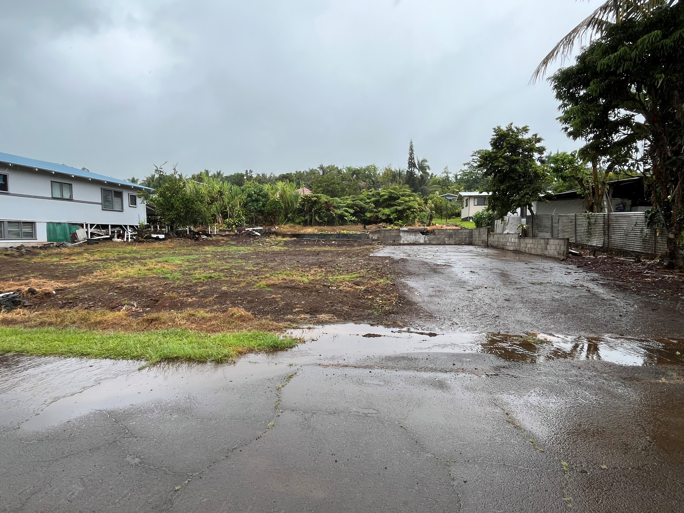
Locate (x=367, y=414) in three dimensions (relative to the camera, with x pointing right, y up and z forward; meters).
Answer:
(0.21, -1.30, 3.09)

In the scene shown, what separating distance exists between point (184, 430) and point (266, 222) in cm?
3250

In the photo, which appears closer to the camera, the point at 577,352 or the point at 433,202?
the point at 577,352

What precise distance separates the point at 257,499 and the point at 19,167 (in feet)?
80.9

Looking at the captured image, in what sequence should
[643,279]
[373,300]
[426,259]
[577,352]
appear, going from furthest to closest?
[426,259] → [643,279] → [373,300] → [577,352]

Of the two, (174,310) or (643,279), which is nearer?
(174,310)

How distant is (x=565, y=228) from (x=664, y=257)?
7.76 m

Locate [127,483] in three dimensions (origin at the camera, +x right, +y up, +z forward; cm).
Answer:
(-129, -137, 226)

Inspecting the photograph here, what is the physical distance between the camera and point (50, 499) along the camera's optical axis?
2.13 metres

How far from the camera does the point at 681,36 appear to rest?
8648 mm

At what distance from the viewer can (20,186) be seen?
65.7 feet

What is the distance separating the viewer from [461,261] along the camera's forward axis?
49.5 feet

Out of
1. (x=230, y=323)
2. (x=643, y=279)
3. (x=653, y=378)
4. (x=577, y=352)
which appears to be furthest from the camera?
(x=643, y=279)

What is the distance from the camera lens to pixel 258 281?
9305 millimetres

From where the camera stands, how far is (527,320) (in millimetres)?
6273

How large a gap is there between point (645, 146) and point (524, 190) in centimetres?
739

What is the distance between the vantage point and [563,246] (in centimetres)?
1538

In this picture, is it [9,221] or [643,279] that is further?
[9,221]

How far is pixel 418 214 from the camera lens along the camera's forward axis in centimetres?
3428

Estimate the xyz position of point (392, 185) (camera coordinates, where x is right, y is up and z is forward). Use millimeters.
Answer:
(5603, 7881, 41750)

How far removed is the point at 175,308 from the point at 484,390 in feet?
18.0

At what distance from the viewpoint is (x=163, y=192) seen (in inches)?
975

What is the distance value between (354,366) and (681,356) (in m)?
3.93
